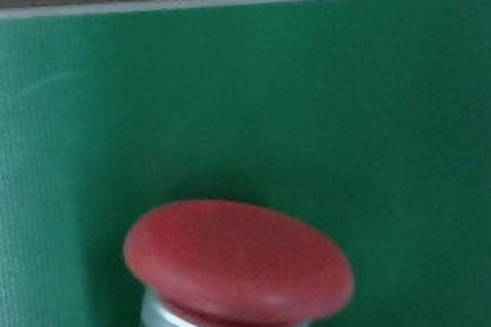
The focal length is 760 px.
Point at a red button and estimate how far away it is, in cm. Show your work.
Location: (238, 268)
Endpoints: (128, 267), (348, 267)
Apparent size = 348 - 128 = 220 px
Physical size ≈ 3.9 cm
Distance from the camera = focal length × physical size / apparent size = 760 × 3.9 / 220 = 13.5 cm
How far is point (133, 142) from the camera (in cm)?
14.7
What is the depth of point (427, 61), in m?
0.14
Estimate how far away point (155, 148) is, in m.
0.15
